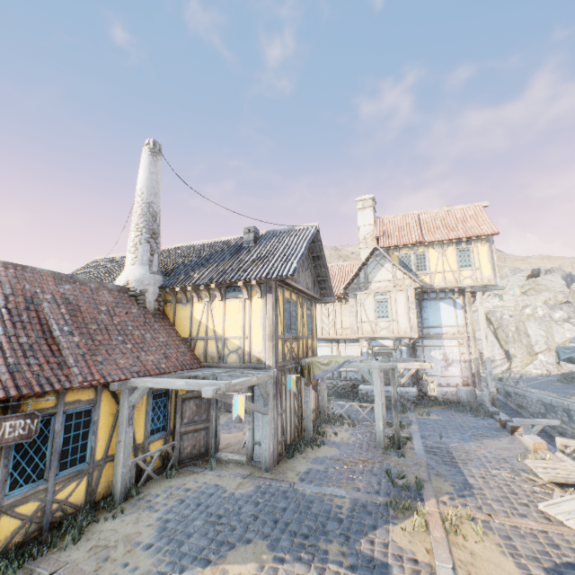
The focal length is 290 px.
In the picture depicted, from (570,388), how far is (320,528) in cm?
2648

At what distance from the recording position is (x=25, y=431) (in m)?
5.11

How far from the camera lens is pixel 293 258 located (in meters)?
10.0

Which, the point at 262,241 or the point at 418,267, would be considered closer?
the point at 262,241

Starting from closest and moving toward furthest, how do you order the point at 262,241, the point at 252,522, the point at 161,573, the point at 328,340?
the point at 161,573 → the point at 252,522 → the point at 262,241 → the point at 328,340

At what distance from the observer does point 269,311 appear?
9.69m

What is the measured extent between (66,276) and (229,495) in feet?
24.9

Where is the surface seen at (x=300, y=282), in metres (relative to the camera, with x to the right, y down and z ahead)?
(0.54, -0.21, 11.97)

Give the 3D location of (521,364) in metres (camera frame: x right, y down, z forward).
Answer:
(34.17, 11.21, 41.97)

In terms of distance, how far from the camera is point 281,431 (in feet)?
31.6

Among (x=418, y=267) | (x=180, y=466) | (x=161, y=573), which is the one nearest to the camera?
(x=161, y=573)

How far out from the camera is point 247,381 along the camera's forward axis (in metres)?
7.66

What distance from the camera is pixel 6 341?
5.77 m

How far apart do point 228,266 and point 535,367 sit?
47.6 m

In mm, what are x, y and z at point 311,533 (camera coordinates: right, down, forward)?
(484, 4995, 5844)

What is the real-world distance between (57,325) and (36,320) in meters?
0.44

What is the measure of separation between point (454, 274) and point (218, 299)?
584 inches

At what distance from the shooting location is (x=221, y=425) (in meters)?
13.4

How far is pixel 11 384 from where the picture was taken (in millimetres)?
5203

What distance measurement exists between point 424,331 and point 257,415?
13349 millimetres

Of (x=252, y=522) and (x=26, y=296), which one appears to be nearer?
(x=252, y=522)

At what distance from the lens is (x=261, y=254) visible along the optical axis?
36.8 ft

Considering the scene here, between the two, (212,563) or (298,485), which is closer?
(212,563)
